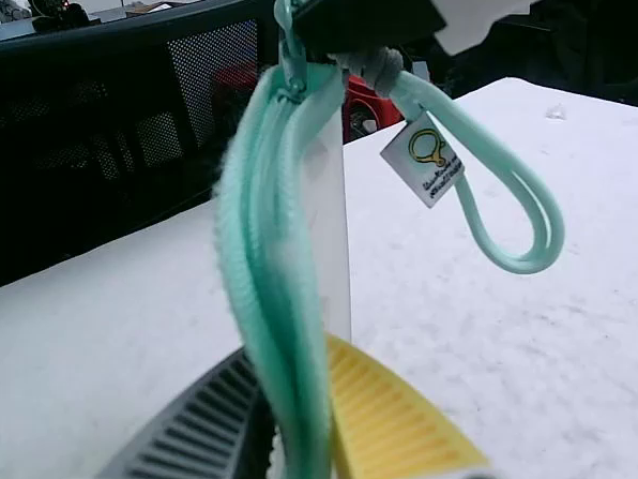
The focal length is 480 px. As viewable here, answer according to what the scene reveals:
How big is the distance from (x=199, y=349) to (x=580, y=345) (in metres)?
0.27

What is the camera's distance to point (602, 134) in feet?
1.85

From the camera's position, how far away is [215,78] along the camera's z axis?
586mm

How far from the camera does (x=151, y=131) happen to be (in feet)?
1.91

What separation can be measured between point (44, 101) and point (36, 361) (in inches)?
10.20

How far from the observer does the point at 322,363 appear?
0.11 m

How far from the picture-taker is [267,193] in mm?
122

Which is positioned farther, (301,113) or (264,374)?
(301,113)

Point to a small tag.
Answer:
(422,160)

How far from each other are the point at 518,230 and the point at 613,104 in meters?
0.32

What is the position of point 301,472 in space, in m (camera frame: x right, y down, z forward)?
(-0.004, 0.052, 0.108)

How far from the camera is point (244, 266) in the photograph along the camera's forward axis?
11.3 centimetres

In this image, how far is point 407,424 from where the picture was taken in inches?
3.93

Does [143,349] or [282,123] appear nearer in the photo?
[282,123]

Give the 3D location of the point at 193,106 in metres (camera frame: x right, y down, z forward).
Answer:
(-0.153, -0.161, 0.593)

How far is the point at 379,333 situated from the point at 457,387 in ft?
0.22

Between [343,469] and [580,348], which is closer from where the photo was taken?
[343,469]

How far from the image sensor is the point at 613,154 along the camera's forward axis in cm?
52.2
